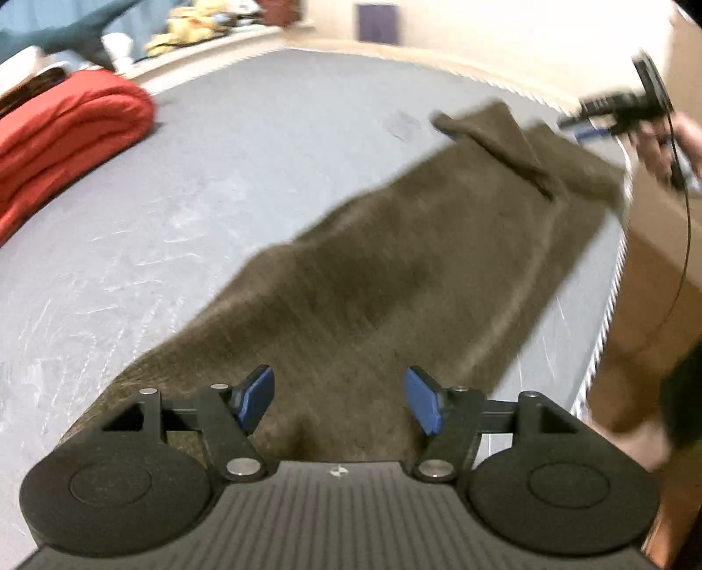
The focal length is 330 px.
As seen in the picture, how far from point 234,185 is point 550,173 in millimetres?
512

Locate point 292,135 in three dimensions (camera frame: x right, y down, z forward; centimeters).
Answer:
(-10.1, -30.7, 55.7)

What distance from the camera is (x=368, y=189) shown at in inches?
16.98

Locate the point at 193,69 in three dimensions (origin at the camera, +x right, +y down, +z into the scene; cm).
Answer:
(-63.0, -94.2, 98.9)

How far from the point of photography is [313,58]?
1013 millimetres

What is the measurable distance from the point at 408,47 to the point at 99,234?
4.944ft

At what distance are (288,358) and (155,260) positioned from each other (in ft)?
0.81

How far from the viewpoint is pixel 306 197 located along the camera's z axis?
1.397 feet

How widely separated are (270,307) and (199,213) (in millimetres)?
251

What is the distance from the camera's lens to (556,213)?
383mm

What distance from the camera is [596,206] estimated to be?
405 mm

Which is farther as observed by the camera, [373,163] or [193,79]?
[193,79]

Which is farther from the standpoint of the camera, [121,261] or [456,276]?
[121,261]

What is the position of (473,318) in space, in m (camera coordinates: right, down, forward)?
(0.116, 0.019, 0.283)

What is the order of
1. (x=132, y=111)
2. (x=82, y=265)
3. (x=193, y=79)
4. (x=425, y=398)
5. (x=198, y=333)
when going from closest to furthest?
1. (x=425, y=398)
2. (x=198, y=333)
3. (x=82, y=265)
4. (x=132, y=111)
5. (x=193, y=79)

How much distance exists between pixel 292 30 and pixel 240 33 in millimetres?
281

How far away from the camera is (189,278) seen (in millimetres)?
342

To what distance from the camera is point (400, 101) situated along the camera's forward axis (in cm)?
66.0

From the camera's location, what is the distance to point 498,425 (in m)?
0.09

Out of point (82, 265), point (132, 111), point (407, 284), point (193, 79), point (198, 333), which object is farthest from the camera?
point (193, 79)

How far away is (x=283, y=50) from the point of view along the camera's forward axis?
118.5 centimetres

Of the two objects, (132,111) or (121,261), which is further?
(132,111)

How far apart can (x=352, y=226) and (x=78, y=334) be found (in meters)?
0.34
